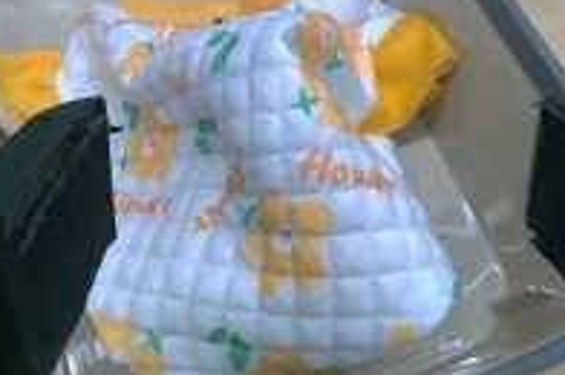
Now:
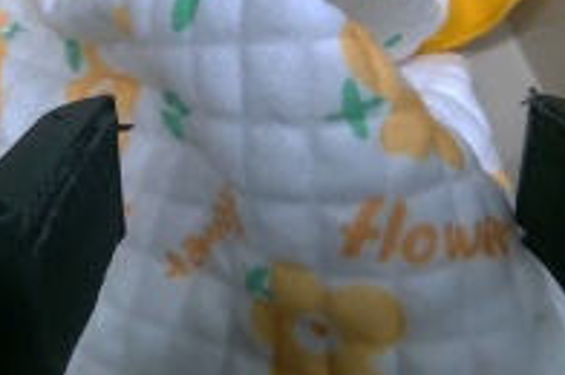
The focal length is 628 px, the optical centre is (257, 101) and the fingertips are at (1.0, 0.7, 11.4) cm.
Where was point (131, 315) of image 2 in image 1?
[169, 259]
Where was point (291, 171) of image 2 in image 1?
[272, 135]
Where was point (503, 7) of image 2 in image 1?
[413, 105]
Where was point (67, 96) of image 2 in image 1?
[128, 149]
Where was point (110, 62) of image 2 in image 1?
[162, 116]
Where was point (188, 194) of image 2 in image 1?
[210, 183]
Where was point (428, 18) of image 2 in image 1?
[359, 99]
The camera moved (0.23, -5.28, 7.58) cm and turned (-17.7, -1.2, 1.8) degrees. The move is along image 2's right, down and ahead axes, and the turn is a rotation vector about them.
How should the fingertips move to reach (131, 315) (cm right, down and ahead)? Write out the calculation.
Match in image 1: (169, 259)
Lens distortion: small
Without the rotation = (169, 259) rotated by (17.7, 1.2, -1.8) degrees = (187, 64)
Shift in y = 64 - 315 = -251 px
Pixels from centre = 64 - 101 = -37 px
Depth = (focal length * move down - pixels from centre * move ahead) / shift = (628 * (-5.28) - (-37) * 7.58) / (-251) = (-3315.84 - (-280.46)) / (-251) = -3035.38 / (-251) = 12.1 cm
Right of the camera = (x - centre x) * depth / focal length = (131 - 257) * 12.1 / 628 = -2.4 cm
Down from the camera = (y - centre y) * depth / focal length = (315 - 101) * 12.1 / 628 = 4.1 cm
Offset = (right, down, depth) - fingertips = (-2.4, 4.1, 12.1) - (1.0, 0.7, 11.4) = (-3.4, 3.4, 0.7) cm
Would closing now pinch that exact spot? no
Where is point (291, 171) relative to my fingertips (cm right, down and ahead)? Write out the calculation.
Match in image 1: (272, 135)
Lens distortion: small
Without the rotation = (272, 135) rotated by (17.7, 1.2, -1.8) degrees = (284, -63)
Shift in y = -63 - 171 = -234 px
Pixels from centre = -63 - 101 = -164 px
Depth = (focal length * move down - pixels from centre * move ahead) / shift = (628 * (-5.28) - (-164) * 7.58) / (-234) = (-3315.84 - (-1243.12)) / (-234) = -2072.72 / (-234) = 8.9 cm
Right of the camera = (x - centre x) * depth / focal length = (291 - 257) * 8.9 / 628 = 0.5 cm
Down from the camera = (y - centre y) * depth / focal length = (171 - 101) * 8.9 / 628 = 1.0 cm
Offset = (right, down, depth) - fingertips = (0.5, 1.0, 8.9) - (1.0, 0.7, 11.4) = (-0.5, 0.3, -2.5) cm
Would closing now pinch that exact spot? yes
